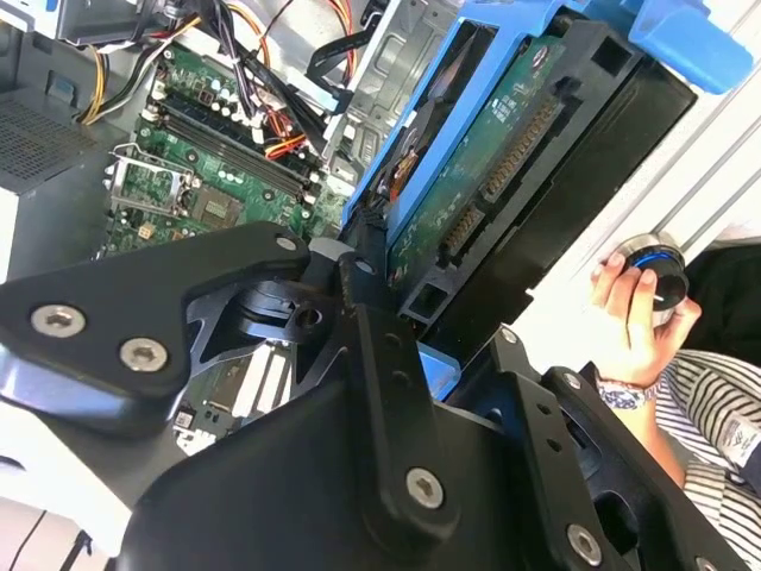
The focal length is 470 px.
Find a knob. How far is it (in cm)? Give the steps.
Pixel: (654, 252)
Endpoints: (637, 237), (681, 300)
Size in pixels = √((681 − 637)² + (300 − 237)²) = 77 px
Real size ≈ 7.2 cm
Depth = focal length × real size / size in pixels = 470 × 7.2 / 77 = 43.9 cm
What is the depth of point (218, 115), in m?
0.396
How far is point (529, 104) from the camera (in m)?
0.102
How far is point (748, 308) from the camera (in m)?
0.682
